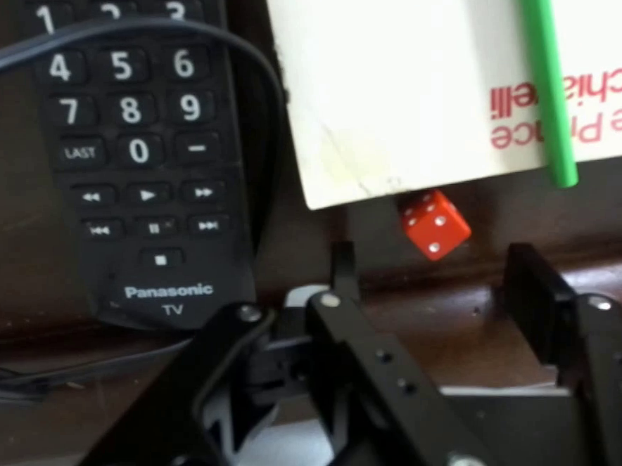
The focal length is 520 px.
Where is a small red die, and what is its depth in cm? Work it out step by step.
Location: (435, 225)
Opposite edges: (412, 198), (453, 250)
Span in pixels = √((453 - 412)² + (250 - 198)²) = 66 px
Actual span ≈ 2.1 cm
Distance from the camera = focal length · actual span / span in pixels = 520 · 2.1 / 66 = 16.5 cm
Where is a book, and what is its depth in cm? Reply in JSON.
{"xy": [400, 94], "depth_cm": 15.2}
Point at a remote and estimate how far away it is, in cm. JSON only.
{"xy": [147, 171], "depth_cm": 13.7}
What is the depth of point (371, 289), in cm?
18.3
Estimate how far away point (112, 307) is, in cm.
15.5
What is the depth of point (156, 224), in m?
0.142
